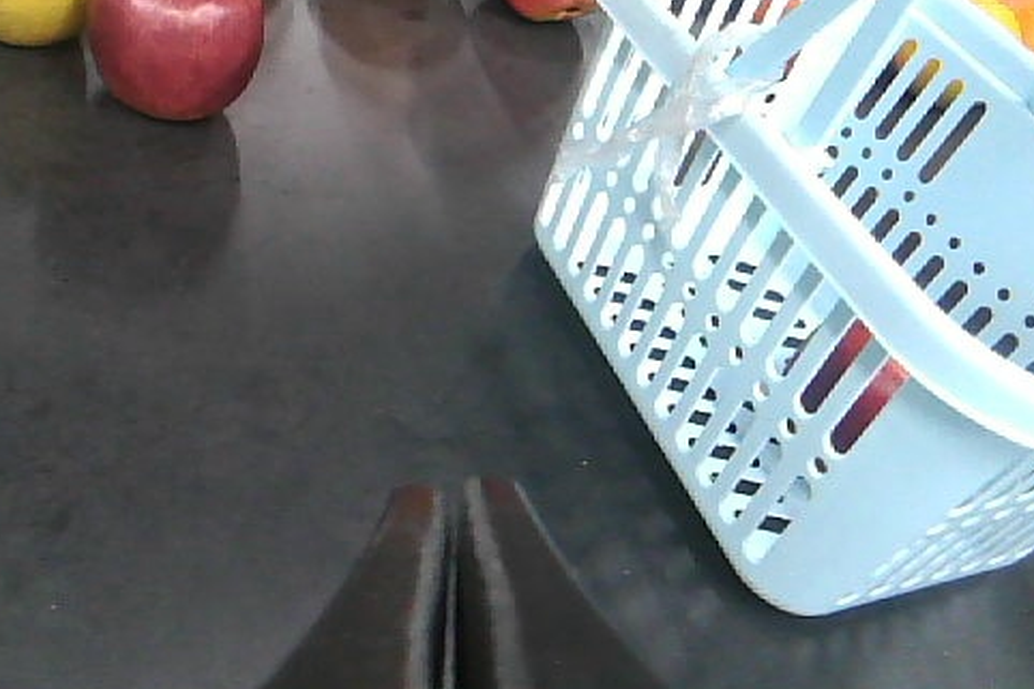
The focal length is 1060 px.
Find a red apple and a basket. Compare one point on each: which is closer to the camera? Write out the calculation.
Red apple: at (176, 18), depth ≈ 46.5 cm
Basket: at (854, 243), depth ≈ 31.0 cm
Compare the depths: 31.0 < 46.5
Answer: basket
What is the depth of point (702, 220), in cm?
38.0
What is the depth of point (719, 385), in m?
0.397
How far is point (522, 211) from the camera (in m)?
0.541
